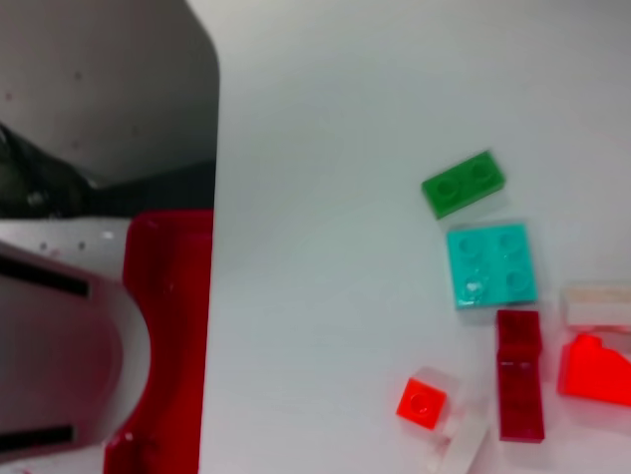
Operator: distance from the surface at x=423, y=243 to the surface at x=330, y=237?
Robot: About 40 millimeters.
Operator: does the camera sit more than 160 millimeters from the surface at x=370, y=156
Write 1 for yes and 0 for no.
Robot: 1
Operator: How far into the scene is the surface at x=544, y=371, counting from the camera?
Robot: It's 239 millimeters away.
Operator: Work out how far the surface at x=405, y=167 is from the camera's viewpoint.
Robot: 268 millimeters from the camera.
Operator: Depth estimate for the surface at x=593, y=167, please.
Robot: About 254 millimeters.
